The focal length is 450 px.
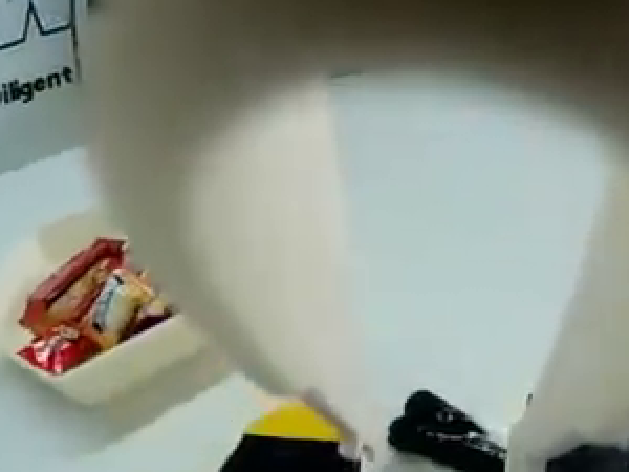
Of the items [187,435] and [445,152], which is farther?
[445,152]

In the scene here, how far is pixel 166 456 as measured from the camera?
0.154 metres

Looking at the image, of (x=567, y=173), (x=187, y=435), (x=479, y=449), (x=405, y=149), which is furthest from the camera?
(x=405, y=149)

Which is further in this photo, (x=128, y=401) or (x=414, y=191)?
(x=414, y=191)

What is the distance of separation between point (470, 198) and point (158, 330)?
0.238m

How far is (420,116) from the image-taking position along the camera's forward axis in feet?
1.858

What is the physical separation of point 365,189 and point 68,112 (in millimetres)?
2252

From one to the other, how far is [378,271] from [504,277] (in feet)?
0.230

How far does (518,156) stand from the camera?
384mm

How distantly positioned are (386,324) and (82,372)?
0.141m

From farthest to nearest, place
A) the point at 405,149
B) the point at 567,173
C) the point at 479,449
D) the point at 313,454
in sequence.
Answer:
the point at 405,149 > the point at 567,173 > the point at 479,449 > the point at 313,454

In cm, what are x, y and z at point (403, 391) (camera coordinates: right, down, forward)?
(3.3, 6.4, 17.1)

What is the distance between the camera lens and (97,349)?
0.198 metres

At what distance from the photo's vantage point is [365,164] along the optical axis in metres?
0.415

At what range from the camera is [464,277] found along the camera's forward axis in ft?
0.747

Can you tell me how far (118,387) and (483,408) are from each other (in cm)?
15.0

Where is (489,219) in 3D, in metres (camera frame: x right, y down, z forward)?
(0.117, -0.011, 0.281)

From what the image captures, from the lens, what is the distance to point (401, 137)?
19.24 inches

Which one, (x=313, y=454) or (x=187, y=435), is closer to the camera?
(x=313, y=454)

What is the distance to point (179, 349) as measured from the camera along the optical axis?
0.186 m

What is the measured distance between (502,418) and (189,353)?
0.133 metres

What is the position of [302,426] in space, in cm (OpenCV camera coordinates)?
(-0.5, 4.2, 9.3)

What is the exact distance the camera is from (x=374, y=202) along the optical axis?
0.334 m
